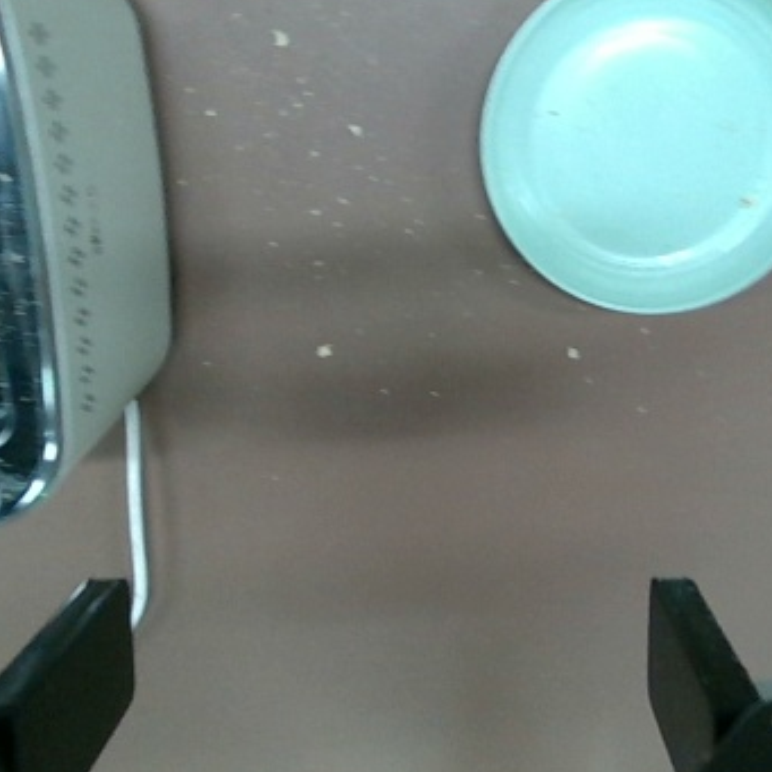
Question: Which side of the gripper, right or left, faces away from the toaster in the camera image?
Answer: right

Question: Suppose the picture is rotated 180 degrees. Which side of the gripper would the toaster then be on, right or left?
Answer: right

